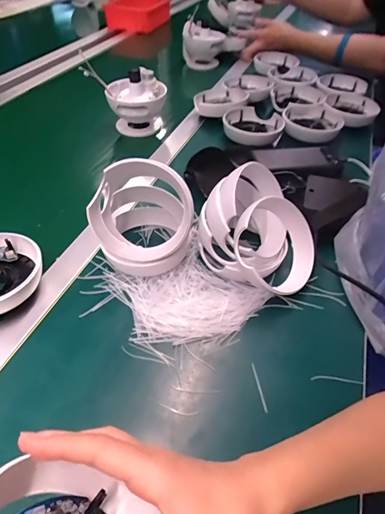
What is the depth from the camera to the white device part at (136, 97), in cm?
72.5
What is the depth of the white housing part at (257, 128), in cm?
72.1
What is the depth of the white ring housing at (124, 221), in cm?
44.4
